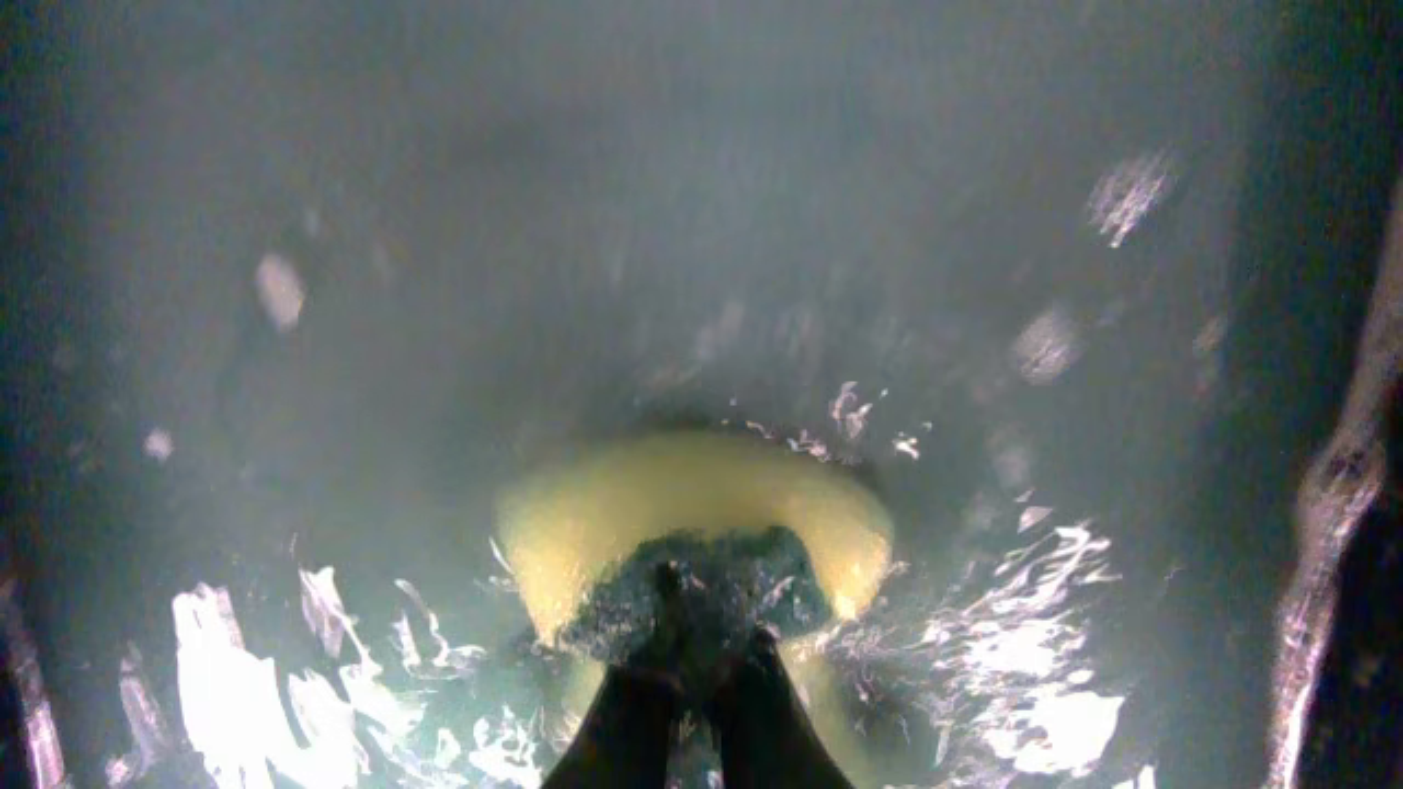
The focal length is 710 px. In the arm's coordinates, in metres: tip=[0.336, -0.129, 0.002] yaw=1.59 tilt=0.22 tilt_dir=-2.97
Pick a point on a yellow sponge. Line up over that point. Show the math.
Yellow sponge: at (691, 516)
Where the gripper would land: (698, 629)
Gap right in the image ≈ -0.001 m
Gap up in the image ≈ 0.020 m
Image right, in the arm's axes = (cos(yaw), sin(yaw)) = (cos(1.59), sin(1.59)) = (-0.019, 1.000)
Image up, in the arm's axes = (-sin(yaw), cos(yaw)) = (-1.000, -0.019)
Move = gap right * image right + gap up * image up = -0.001 * (-0.019, 1.000) + 0.020 * (-1.000, -0.019) = (-0.020, -0.001) m
Target = tip + move = (0.336, -0.129) + (-0.020, -0.001) = (0.316, -0.130) m
Distance to move = sqrt((-0.020)^2 + (-0.001)^2) = 0.02002 m
Already lined up (within 0.02 m)? 0.02002 >= 0.02, so no
